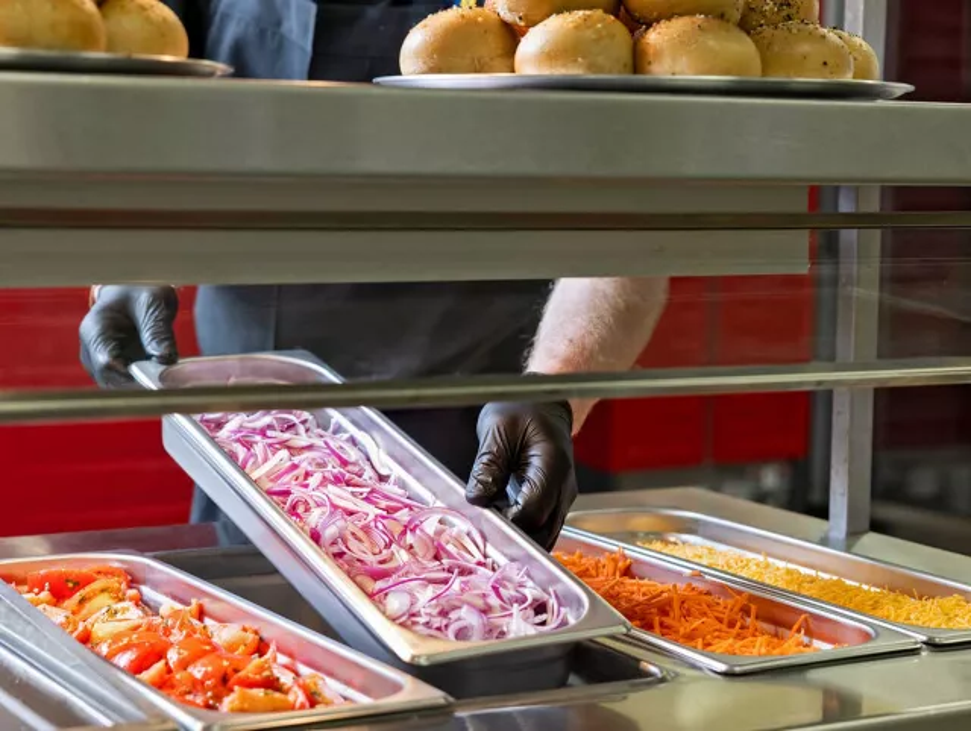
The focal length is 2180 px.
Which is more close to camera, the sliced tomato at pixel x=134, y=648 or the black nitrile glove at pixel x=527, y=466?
the sliced tomato

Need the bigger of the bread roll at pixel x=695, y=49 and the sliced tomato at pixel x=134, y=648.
the bread roll

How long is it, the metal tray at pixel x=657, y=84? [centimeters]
38 centimetres

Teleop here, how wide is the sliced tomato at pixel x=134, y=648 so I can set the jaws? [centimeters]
3 centimetres

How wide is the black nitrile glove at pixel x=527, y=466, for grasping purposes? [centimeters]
10 centimetres

